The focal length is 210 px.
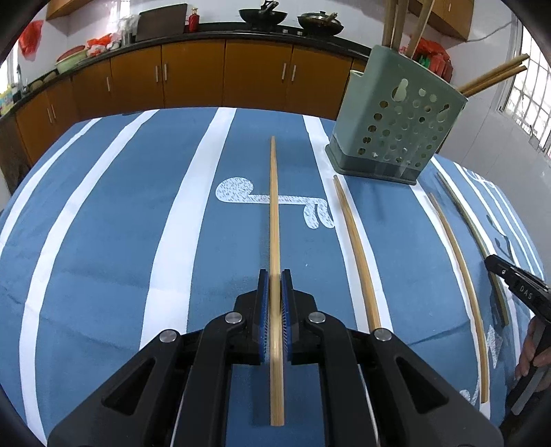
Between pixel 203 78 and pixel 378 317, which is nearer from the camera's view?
pixel 378 317

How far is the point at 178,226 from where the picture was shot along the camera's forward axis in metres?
0.146

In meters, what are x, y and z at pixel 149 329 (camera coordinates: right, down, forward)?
(-0.073, 0.062, 0.096)

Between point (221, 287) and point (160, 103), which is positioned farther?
point (160, 103)

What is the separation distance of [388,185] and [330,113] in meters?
1.272

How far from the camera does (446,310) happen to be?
128mm

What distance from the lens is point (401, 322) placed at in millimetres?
121

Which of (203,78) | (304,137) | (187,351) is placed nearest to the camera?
(187,351)

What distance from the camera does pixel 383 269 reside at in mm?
148

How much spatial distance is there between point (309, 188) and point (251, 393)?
0.559 feet

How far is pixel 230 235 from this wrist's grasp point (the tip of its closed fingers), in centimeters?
4.5

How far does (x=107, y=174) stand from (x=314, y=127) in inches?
10.80

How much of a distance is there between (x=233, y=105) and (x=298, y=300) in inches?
53.08

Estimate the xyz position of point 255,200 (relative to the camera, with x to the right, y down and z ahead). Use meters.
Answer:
(-0.016, -0.019, 0.174)

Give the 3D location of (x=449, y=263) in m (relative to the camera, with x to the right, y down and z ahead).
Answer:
(0.181, 0.042, 0.161)

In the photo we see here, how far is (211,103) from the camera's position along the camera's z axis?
1.128 m

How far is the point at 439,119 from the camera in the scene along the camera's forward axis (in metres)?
0.158

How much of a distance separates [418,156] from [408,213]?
0.075 m

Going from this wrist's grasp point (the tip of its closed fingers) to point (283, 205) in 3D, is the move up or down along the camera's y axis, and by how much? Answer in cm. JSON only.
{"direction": "up", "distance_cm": 4.9}

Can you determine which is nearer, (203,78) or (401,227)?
(401,227)

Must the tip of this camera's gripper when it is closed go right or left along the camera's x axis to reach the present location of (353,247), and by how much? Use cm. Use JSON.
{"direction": "right", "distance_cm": 6.1}

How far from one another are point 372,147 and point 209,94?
1233mm

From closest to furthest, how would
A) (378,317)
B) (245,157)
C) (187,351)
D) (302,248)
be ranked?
(187,351), (378,317), (302,248), (245,157)

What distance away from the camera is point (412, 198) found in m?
0.218

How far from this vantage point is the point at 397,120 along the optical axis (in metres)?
0.166

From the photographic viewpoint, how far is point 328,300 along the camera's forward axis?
127 mm

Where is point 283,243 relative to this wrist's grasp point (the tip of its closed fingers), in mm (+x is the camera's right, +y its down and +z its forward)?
(6, -20, 20)
